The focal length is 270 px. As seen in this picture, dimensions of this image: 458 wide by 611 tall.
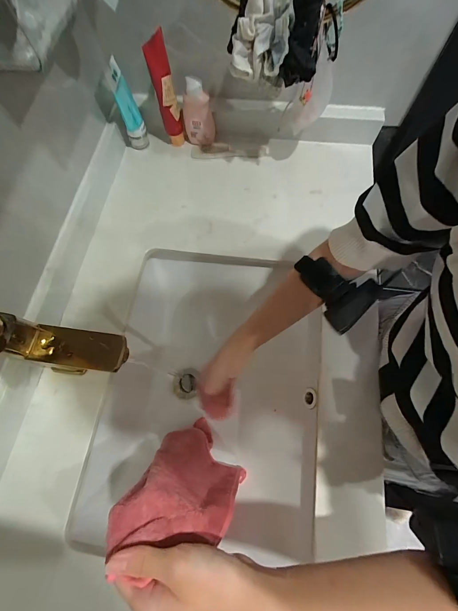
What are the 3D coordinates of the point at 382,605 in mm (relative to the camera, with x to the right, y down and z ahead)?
(112, 219, 199)

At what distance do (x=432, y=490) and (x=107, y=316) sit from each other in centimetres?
49.7

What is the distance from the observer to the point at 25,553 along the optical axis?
0.330 meters

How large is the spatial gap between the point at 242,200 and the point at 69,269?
31.9 cm

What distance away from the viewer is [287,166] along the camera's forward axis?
528 mm

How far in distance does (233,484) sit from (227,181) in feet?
1.626

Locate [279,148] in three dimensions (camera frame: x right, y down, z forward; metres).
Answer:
(0.101, -0.313, 0.543)

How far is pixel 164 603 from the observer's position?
0.191 metres

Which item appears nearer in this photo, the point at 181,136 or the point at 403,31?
the point at 403,31

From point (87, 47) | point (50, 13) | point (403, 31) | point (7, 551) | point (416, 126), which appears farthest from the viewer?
point (416, 126)

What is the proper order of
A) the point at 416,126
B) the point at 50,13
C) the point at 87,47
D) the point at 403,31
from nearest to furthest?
the point at 50,13 → the point at 403,31 → the point at 87,47 → the point at 416,126

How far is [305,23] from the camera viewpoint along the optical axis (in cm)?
32.2

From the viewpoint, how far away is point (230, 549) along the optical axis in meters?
0.363

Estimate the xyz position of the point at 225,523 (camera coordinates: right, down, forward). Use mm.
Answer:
(-4, 208, 261)

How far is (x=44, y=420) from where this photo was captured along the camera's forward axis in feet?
1.289

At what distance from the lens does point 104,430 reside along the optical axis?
1.375 ft

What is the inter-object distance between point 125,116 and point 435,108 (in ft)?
1.797

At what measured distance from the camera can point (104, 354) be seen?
29.8 cm

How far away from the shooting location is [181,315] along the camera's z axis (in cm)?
58.4

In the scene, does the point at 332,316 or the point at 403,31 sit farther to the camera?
the point at 403,31

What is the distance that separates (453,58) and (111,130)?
575 mm

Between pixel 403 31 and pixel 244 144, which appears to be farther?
pixel 244 144

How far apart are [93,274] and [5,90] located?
0.780ft
